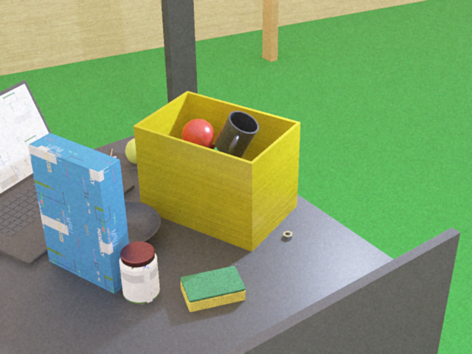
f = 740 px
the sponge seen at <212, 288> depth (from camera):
143 centimetres
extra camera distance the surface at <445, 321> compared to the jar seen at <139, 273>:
87 centimetres
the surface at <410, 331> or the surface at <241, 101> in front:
the surface at <410, 331>
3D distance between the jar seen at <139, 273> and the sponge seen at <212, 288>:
15 centimetres
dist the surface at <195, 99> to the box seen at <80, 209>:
45 centimetres
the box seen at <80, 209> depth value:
140 centimetres
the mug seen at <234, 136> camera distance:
155 centimetres
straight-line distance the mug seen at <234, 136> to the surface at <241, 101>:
201 centimetres
